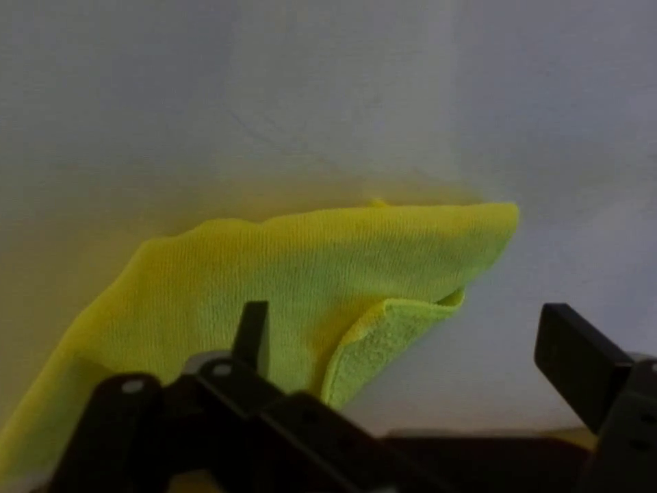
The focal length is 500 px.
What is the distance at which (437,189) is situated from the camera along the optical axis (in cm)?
26.0

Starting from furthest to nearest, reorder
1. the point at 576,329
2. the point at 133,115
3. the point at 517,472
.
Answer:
the point at 133,115
the point at 576,329
the point at 517,472

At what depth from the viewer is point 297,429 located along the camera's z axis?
0.289 ft

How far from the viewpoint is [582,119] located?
25.0 cm

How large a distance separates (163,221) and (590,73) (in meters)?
0.22

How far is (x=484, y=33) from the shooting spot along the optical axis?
22.7 cm

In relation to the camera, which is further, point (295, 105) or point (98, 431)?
point (295, 105)

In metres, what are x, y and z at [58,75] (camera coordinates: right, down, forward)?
(-0.119, -0.076, 0.218)

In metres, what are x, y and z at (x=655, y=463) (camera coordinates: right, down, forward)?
(0.052, 0.035, 0.082)

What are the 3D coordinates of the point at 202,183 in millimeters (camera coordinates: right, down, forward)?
(-63, -31, 248)

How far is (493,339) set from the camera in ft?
1.02

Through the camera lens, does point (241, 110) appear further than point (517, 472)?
Yes

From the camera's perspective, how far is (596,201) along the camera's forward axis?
0.892 ft

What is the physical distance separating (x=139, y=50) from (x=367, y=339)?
175 mm

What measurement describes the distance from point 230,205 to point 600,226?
0.656ft

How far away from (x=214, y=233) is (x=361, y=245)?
0.224 feet

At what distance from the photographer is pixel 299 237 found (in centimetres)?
23.1

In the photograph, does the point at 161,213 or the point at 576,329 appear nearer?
the point at 576,329

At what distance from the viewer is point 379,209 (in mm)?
240

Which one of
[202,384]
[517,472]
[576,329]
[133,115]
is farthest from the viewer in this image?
[133,115]

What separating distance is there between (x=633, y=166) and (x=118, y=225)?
26.6 centimetres

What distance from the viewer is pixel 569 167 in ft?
0.86

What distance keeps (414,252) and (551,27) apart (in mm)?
117
